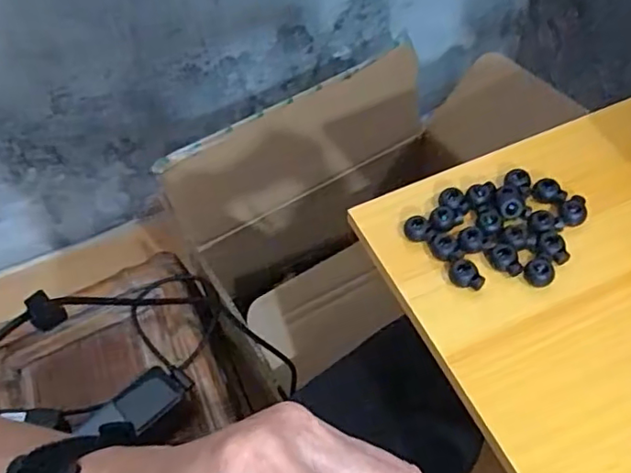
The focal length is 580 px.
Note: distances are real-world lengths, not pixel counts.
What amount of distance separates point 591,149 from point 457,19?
2.254 feet

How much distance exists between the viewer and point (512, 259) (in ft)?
1.184

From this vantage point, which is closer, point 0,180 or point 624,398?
point 624,398

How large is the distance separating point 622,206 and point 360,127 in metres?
0.483

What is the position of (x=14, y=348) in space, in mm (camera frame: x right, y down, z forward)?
(-357, 133, 683)

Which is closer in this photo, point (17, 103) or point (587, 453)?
point (587, 453)

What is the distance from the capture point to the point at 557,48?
108.7cm

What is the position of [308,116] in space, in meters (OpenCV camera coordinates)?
(-0.009, -0.161, 0.774)

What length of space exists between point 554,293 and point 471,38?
0.826 meters

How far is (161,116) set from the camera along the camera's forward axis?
96.4cm

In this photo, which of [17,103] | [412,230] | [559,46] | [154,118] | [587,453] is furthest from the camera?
[559,46]

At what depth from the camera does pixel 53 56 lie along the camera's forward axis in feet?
2.798

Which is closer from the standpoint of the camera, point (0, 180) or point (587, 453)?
point (587, 453)

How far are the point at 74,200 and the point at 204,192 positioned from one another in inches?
14.86

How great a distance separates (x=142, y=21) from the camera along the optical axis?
866mm

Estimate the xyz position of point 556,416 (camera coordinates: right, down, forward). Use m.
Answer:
(0.130, 0.097, 0.309)

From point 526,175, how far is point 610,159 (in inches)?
2.73

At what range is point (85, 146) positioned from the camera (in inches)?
37.52

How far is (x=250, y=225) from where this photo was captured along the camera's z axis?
0.829 m

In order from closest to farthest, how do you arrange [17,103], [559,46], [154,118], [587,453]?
[587,453]
[17,103]
[154,118]
[559,46]

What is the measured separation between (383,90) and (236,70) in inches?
11.05

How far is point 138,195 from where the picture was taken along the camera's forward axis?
41.37 inches

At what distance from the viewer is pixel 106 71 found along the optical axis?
0.894m
